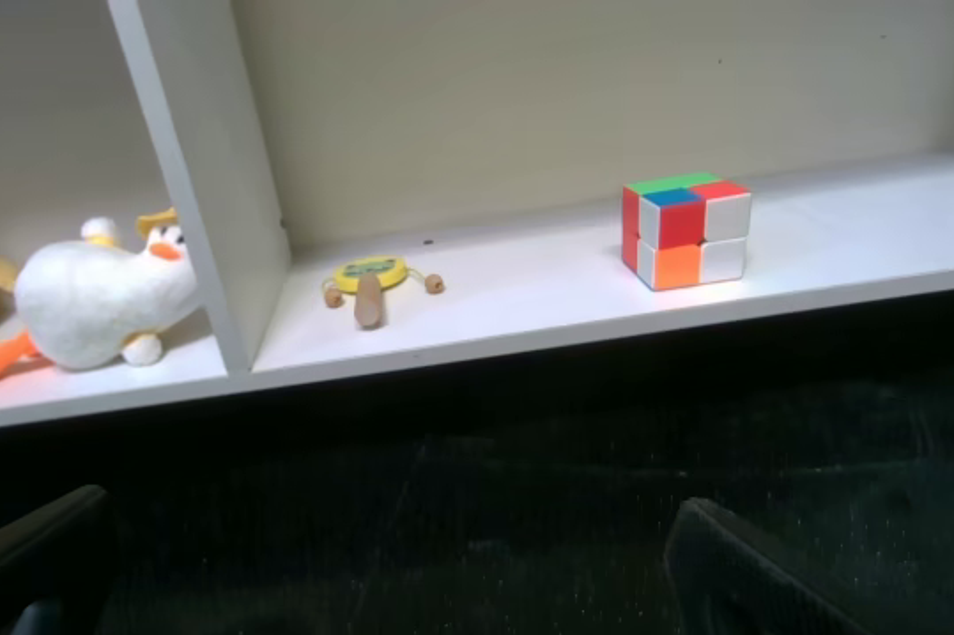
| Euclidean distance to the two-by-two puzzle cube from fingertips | 11 inches |
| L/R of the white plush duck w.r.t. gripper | Left |
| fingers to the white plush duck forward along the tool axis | 8 inches |
